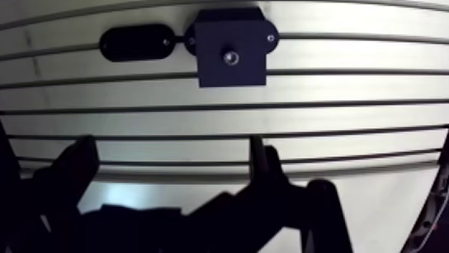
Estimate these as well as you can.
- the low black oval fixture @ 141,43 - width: 4 centimetres
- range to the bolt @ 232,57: 33 centimetres
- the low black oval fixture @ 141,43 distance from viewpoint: 39 centimetres
